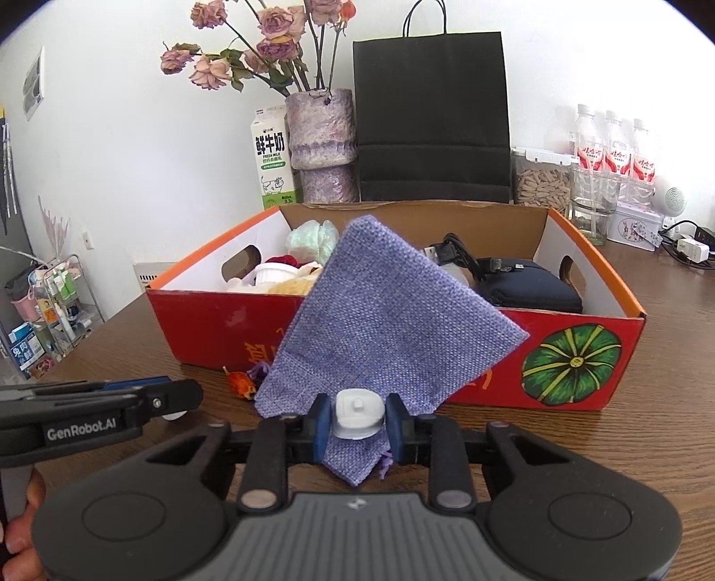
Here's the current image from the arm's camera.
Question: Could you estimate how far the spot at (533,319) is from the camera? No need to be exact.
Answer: 14 centimeters

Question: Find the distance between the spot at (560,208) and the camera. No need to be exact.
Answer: 45 centimeters

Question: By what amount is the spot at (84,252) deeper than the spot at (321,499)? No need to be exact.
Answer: 111 centimeters

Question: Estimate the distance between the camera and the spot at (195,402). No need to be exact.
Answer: 18 centimeters

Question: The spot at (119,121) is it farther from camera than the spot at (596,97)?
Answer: Yes

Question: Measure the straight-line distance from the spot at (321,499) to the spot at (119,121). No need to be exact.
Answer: 126 centimeters

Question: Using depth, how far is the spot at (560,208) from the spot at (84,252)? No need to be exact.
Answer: 180 centimeters

